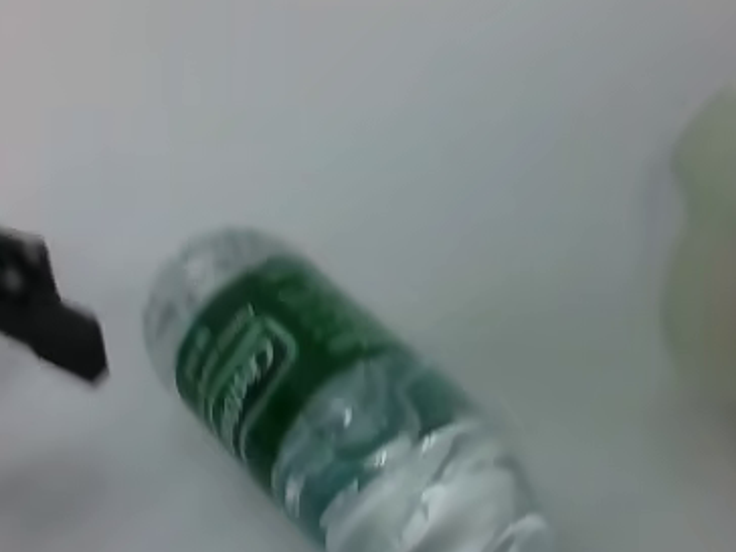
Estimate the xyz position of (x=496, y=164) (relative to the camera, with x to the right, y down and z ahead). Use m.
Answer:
(0.047, -0.041, 0.449)

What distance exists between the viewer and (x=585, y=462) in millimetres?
362

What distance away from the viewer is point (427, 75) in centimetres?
49.0

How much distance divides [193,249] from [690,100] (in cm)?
19.1

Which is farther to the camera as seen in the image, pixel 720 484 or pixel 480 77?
pixel 480 77

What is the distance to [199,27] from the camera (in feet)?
1.805

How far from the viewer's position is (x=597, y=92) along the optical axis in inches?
18.09

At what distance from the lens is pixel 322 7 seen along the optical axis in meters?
0.536

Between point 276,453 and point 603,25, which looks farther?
point 603,25

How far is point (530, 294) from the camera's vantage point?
0.408 metres

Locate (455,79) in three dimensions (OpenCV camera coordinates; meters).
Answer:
(0.035, -0.077, 0.485)

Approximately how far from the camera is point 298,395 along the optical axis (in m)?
0.333

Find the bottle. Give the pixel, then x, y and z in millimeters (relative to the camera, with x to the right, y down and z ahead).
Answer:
(358, 455), at (-2, 47, 319)

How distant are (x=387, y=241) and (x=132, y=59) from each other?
17.4 centimetres

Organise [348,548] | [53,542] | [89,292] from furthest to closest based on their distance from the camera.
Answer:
[89,292] > [53,542] > [348,548]

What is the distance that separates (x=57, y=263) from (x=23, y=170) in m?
0.060

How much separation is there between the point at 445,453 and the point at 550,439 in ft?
0.217

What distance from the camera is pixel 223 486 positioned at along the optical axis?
391 mm
